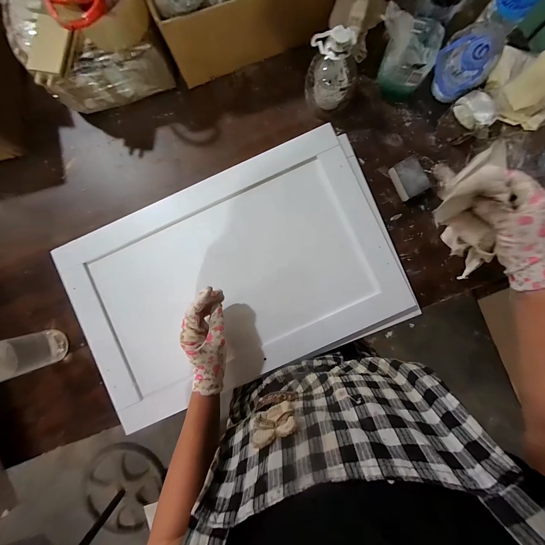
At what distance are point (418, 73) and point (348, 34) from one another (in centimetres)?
15.0

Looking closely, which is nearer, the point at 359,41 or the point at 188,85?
the point at 359,41

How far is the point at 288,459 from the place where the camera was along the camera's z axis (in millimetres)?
197

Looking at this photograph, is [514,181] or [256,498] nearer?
[256,498]

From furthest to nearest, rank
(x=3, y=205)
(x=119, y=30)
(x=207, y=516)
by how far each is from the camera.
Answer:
(x=3, y=205), (x=119, y=30), (x=207, y=516)

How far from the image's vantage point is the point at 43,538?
3.680 ft

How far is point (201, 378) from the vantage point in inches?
13.47

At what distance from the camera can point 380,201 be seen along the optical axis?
457 mm

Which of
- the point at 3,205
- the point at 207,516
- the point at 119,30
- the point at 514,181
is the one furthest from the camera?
the point at 3,205

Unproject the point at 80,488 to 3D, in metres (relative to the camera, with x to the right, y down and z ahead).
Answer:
(-0.963, 1.085, 1.180)

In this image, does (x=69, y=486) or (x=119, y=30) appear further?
(x=69, y=486)

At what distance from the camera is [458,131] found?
0.412 m

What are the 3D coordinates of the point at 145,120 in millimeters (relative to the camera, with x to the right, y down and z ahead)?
(-248, -295, 458)

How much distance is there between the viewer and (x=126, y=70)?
0.405 m

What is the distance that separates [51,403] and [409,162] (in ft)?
2.714

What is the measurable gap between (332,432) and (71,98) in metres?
0.650

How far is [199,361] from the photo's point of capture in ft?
1.101

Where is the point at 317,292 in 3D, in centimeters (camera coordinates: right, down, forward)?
(8.0, 3.6, 42.1)

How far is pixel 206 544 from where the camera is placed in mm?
165

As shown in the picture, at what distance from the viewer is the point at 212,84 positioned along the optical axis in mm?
462

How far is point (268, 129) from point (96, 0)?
0.282m

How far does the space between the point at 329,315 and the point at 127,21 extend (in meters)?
0.544

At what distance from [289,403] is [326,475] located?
75mm
